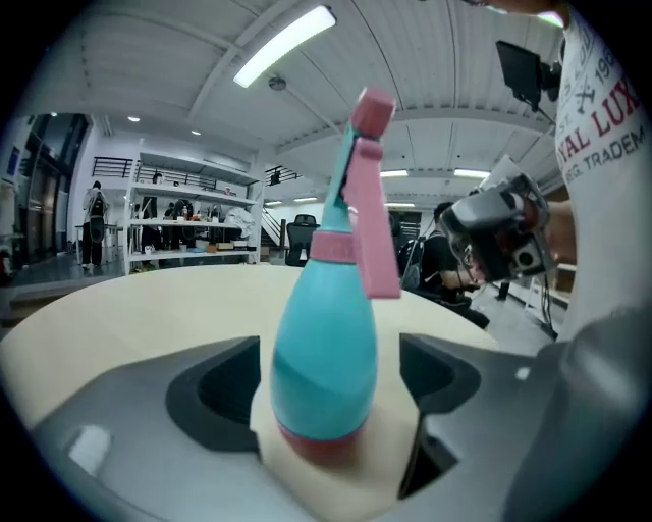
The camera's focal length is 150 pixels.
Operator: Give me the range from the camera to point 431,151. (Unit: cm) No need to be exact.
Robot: Maybe 234 centimetres.
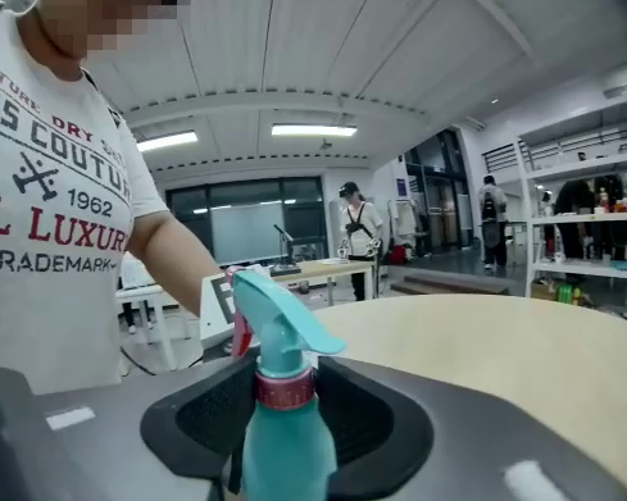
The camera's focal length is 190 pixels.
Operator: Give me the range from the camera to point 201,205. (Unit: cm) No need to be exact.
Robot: Maybe 378 centimetres.
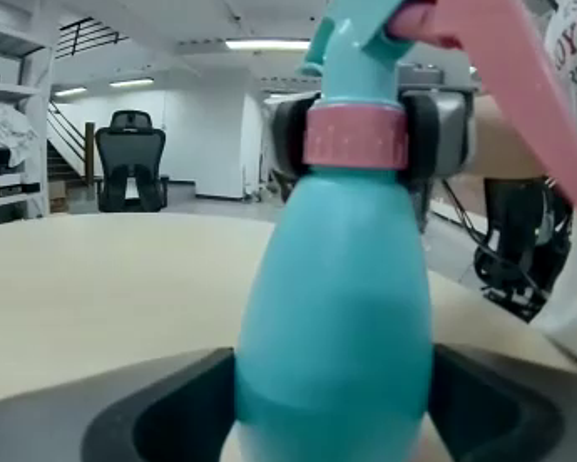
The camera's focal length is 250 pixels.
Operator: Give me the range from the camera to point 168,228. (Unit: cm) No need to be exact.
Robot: Maybe 51 centimetres.
